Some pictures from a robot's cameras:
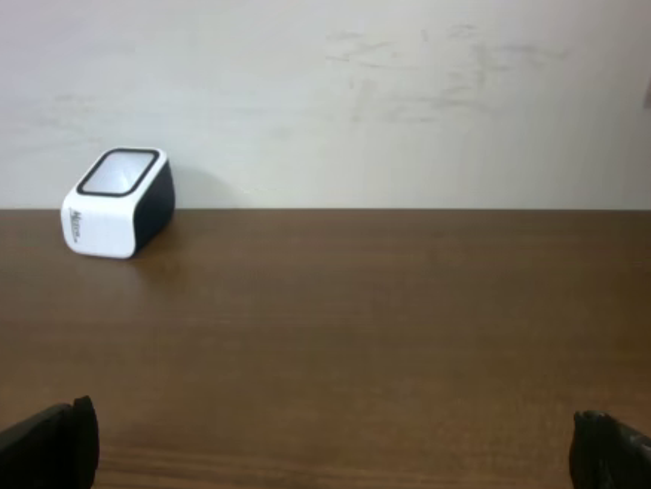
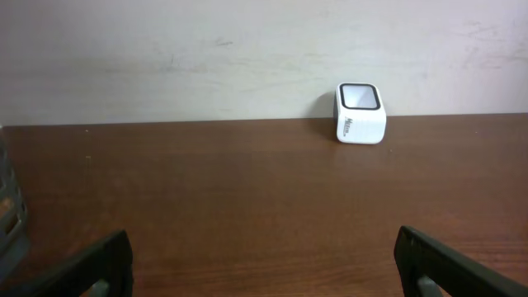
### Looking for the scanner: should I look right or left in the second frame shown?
right

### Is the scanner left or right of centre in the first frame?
left

